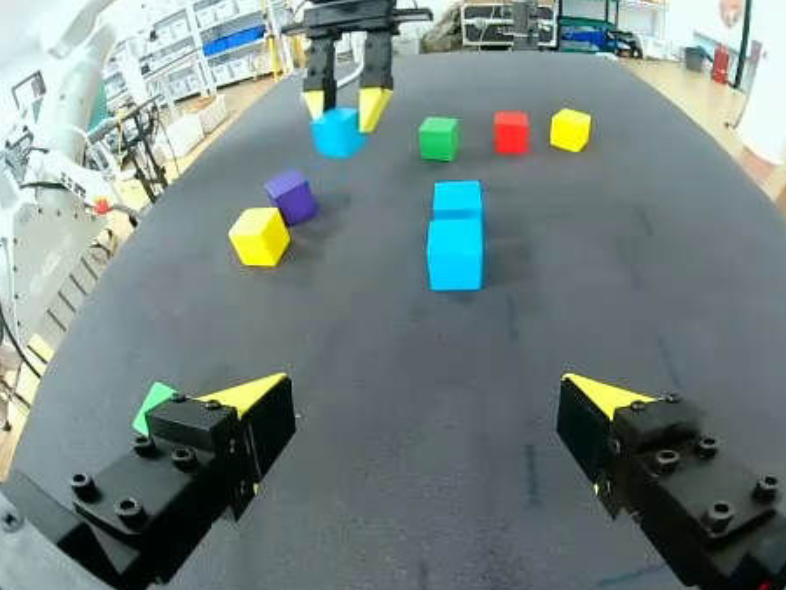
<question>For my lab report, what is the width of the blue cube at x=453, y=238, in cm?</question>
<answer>It measures about 3.0 cm.</answer>
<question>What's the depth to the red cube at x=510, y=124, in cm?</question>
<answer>Roughly 31.7 cm from the viewpoint.</answer>
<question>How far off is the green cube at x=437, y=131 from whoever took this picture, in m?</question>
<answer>I'd estimate 0.315 m.</answer>
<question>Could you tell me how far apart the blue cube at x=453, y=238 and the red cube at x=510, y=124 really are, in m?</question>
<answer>About 0.165 m apart.</answer>
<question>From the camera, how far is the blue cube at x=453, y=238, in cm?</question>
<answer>About 20.6 cm from the camera.</answer>
